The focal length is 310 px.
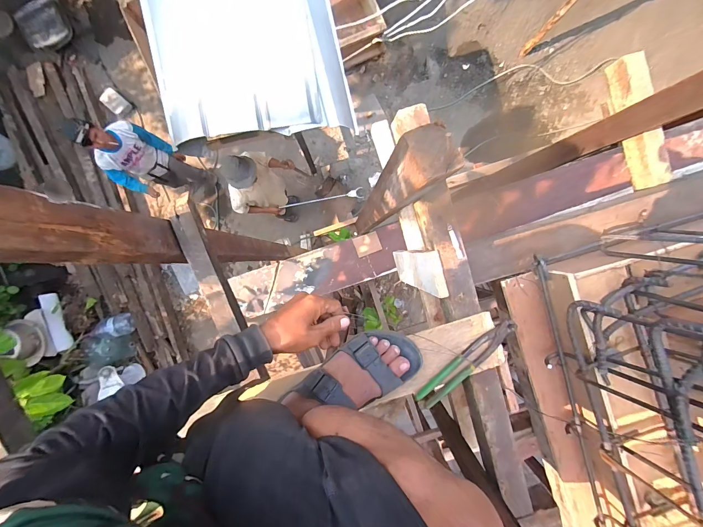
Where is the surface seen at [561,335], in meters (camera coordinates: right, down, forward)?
(0.424, 0.145, 0.623)

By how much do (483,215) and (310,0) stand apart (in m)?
1.404

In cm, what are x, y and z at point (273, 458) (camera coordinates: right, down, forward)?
(-6.2, 15.3, 24.2)

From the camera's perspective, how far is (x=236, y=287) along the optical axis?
5.082ft

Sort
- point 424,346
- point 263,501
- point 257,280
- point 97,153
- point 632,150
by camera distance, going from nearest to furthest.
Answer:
1. point 263,501
2. point 424,346
3. point 632,150
4. point 257,280
5. point 97,153

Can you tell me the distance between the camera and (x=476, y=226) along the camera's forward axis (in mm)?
1499

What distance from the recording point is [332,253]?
1.524m

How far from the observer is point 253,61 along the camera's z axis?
1.558 metres

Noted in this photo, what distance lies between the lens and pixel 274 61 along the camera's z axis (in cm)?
156.6

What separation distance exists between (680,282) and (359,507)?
28.66 inches

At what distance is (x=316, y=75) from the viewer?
1.561 m

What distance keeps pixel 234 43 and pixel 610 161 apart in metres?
1.924

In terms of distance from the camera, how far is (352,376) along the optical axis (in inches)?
20.25

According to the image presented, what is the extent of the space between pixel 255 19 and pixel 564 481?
2.167 metres

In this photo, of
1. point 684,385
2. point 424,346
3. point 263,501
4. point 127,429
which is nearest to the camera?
point 263,501

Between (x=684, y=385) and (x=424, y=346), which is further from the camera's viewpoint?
(x=424, y=346)

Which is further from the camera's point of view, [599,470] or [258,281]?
[258,281]

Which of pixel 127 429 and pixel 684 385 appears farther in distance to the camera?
pixel 684 385

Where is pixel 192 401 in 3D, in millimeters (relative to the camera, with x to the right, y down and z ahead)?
(-171, 148, 330)

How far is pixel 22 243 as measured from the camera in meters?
0.293

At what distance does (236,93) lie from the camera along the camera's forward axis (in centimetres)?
151.4

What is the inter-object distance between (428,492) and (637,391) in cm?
62.4

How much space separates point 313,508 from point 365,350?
1.108 ft
